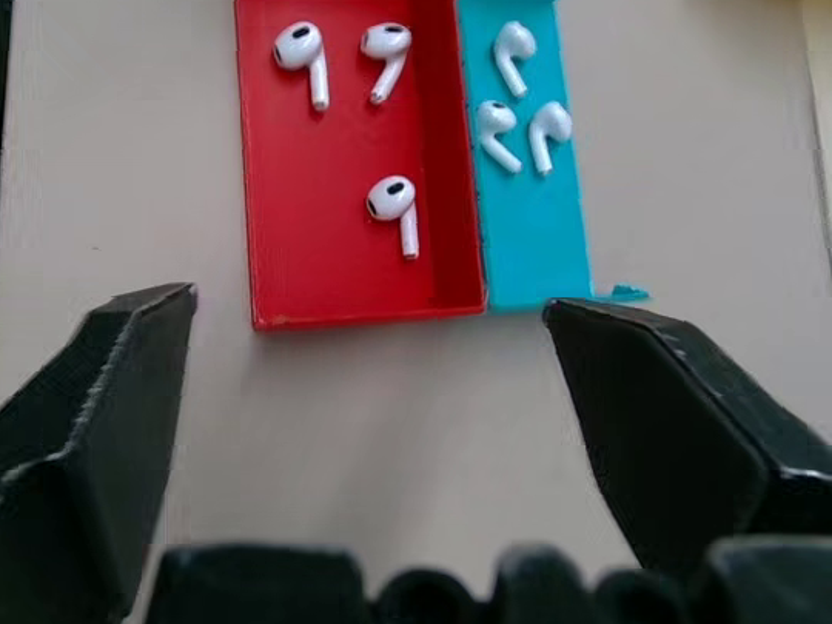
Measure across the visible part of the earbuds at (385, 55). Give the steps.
True size ~ 2.8 cm
Edge pixels: (385, 23), (385, 99)
Size in pixels = 99 - 23 = 76 px
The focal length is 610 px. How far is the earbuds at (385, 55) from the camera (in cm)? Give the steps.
Depth = focal length * true size / size in pixels = 610 * 2.8 / 76 = 22.5 cm
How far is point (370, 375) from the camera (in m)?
0.220
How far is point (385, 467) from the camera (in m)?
0.216
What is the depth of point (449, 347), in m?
0.232
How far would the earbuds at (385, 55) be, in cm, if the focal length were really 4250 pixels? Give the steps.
Depth = focal length * true size / size in pixels = 4250 * 2.8 / 76 = 156.6 cm
